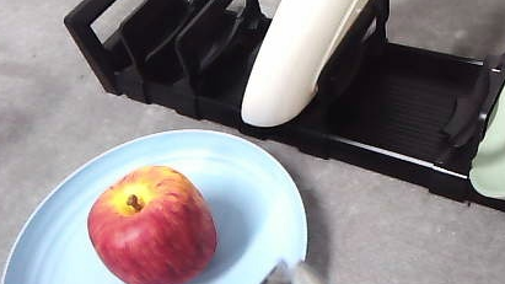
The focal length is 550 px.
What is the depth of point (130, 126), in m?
0.458
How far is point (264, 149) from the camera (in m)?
0.419
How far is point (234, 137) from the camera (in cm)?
39.7
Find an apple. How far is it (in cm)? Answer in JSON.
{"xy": [151, 229], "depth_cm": 30.7}
